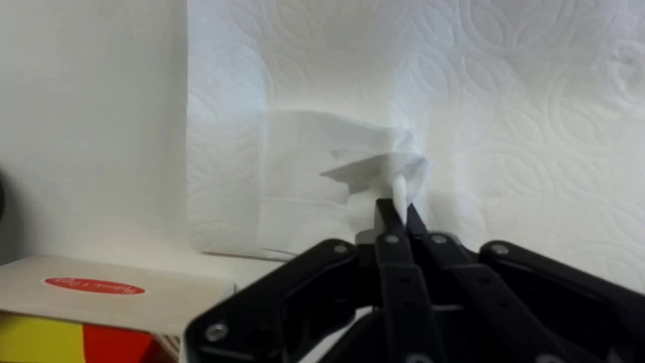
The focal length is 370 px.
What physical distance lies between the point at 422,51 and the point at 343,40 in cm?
4.4

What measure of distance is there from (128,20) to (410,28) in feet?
0.54

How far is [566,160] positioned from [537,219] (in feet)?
0.12

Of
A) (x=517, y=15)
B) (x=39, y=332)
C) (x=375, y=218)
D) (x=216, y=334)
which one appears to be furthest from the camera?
(x=39, y=332)

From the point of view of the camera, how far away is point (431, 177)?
0.21 metres

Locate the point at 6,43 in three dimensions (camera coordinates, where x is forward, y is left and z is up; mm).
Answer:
(226, 194, 85)

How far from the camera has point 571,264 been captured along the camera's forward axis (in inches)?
7.87

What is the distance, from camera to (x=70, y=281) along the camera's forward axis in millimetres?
207

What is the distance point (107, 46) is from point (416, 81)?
18.3 cm

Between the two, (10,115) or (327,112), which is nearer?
(327,112)

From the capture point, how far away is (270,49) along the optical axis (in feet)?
0.68

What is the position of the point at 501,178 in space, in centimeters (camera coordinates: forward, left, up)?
(20.4, -9.8, 0.3)

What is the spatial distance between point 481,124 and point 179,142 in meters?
0.17

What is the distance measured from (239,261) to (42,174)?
0.446 feet

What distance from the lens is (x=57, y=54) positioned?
224 mm

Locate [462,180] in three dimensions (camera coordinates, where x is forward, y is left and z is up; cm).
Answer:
(20.6, -7.7, 0.1)

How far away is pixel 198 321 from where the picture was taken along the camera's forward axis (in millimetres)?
88

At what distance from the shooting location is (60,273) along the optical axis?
216 mm

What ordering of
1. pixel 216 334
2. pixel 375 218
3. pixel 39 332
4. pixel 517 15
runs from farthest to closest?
pixel 39 332 > pixel 517 15 > pixel 375 218 > pixel 216 334

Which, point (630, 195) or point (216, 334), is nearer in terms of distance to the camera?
point (216, 334)

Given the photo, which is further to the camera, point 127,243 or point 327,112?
point 127,243

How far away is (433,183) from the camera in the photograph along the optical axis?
20.8 cm

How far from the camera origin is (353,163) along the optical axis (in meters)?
0.20
